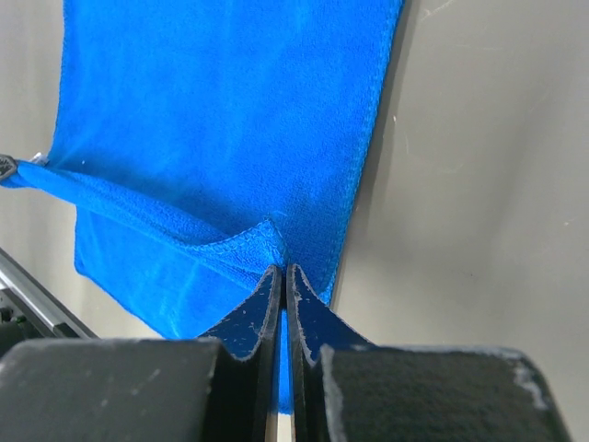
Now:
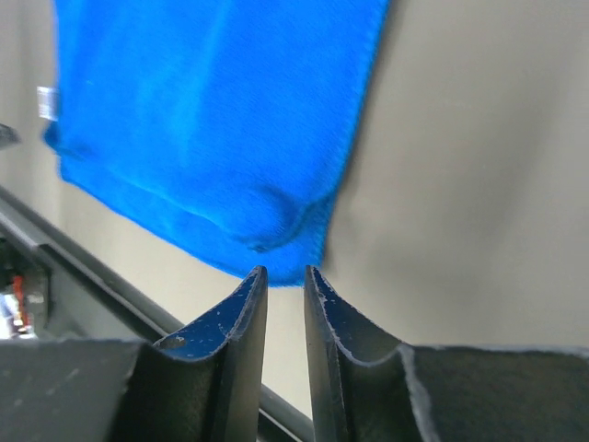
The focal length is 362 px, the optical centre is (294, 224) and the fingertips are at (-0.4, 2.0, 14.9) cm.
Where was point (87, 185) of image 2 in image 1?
[102, 280]
